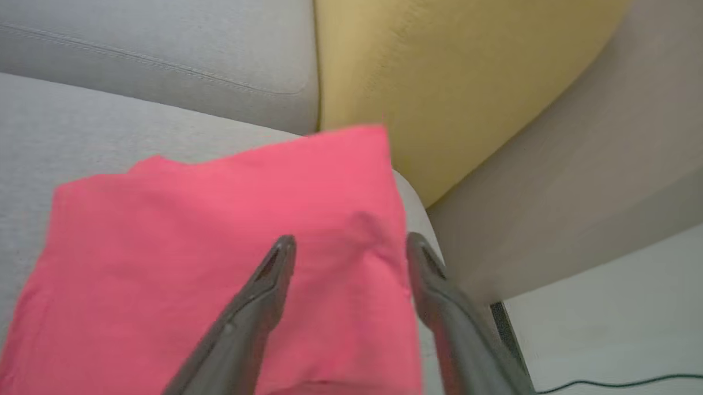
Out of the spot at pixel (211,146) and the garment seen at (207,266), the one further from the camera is the spot at pixel (211,146).
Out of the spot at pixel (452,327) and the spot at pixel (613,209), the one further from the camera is the spot at pixel (613,209).
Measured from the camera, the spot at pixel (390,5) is 34.5cm away.
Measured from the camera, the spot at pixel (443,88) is 39.4cm away.
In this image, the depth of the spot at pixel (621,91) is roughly 37.8cm.
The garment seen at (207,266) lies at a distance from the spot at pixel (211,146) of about 16.4cm.
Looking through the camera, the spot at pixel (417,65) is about 36.6cm away.
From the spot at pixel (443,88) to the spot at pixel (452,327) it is 38.4cm.
